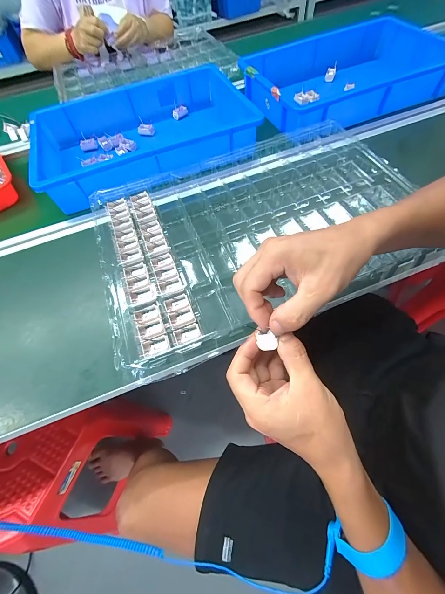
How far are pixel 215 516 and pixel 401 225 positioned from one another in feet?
1.38

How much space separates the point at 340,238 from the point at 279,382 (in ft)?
0.49

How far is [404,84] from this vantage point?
0.54m

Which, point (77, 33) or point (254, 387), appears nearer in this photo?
point (254, 387)

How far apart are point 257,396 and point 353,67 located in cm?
93.6

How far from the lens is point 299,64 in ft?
2.40

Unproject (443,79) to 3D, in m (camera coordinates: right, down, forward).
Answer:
(0.472, -0.462, 0.556)

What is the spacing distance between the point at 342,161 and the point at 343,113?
129 millimetres

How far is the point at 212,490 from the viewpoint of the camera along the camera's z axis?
378 mm

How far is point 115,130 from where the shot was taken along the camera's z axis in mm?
644

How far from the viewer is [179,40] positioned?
861mm

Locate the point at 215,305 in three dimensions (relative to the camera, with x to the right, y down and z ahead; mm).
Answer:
(-10, 12, 370)

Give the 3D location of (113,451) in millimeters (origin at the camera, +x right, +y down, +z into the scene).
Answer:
(-314, 443, 751)

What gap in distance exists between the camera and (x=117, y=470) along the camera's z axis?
73.5 centimetres

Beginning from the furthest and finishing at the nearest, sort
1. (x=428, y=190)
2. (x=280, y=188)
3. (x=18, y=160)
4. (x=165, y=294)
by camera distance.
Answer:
(x=18, y=160), (x=280, y=188), (x=165, y=294), (x=428, y=190)

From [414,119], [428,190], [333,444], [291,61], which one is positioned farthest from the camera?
[291,61]

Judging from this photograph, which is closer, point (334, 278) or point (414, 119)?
point (334, 278)

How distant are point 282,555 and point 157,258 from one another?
43.0 centimetres

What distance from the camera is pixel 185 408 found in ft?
3.24

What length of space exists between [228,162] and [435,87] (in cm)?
49.2

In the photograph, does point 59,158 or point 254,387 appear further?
point 59,158

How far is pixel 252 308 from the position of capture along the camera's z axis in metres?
0.24

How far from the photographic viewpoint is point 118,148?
0.59 metres
